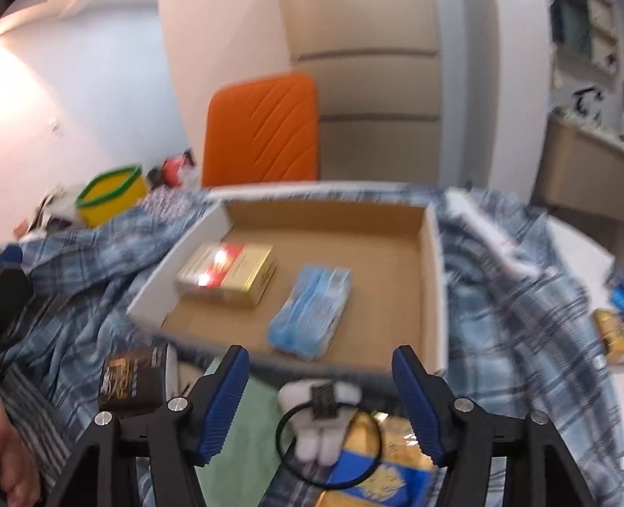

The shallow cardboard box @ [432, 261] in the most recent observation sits 201mm from the camera.
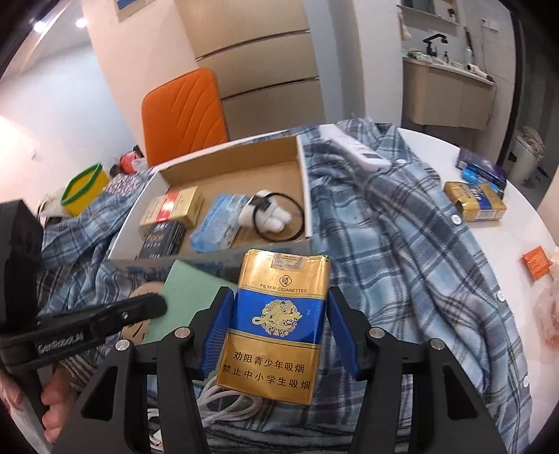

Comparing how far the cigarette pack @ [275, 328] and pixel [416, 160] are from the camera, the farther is pixel [416, 160].
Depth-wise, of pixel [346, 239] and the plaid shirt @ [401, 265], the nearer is the plaid shirt @ [401, 265].
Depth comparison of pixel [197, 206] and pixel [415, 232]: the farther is pixel [197, 206].
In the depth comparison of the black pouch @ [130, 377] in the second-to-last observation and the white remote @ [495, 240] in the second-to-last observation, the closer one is the black pouch.
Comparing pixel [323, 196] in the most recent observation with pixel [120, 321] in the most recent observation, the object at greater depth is pixel [323, 196] in the most recent observation.
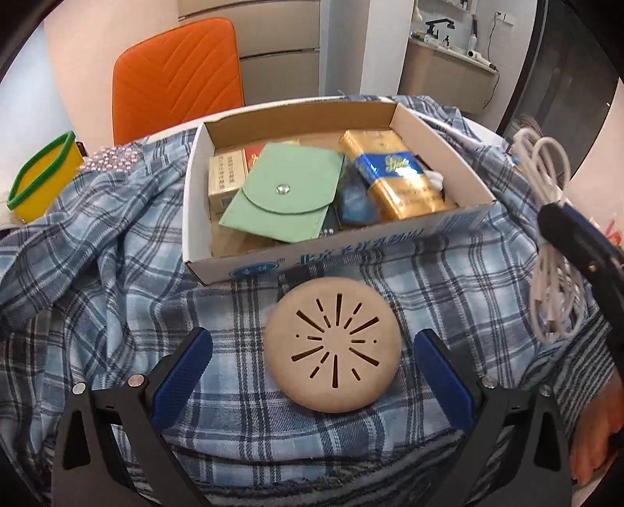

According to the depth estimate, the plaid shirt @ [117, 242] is 160mm from the camera.
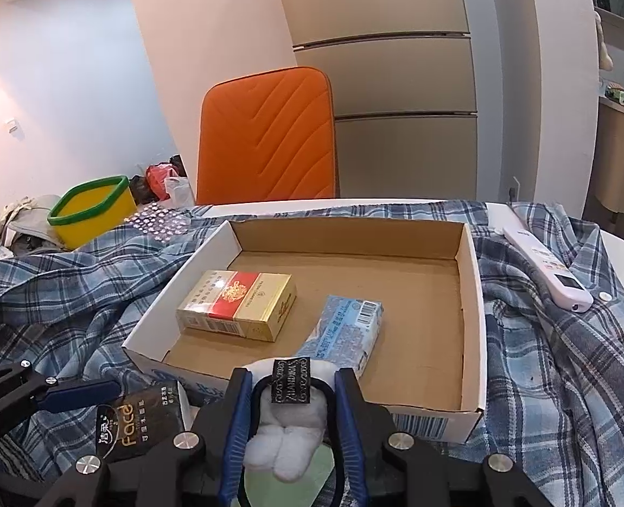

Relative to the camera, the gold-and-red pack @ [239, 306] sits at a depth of 254mm.
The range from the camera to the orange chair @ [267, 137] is 624mm.
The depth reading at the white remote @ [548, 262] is 232mm.
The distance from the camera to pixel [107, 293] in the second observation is 219mm.
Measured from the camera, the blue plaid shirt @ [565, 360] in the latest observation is 172mm away.
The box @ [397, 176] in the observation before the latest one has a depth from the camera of 158mm.
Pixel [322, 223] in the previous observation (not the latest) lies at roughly 156mm from the camera.
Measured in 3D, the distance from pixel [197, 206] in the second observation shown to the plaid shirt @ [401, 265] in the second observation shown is 247mm.
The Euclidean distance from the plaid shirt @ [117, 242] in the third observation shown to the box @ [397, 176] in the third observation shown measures 237mm.
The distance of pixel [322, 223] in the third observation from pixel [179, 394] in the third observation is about 128mm.
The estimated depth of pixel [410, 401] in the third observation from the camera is 118mm.
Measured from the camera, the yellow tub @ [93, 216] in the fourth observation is 387mm away.
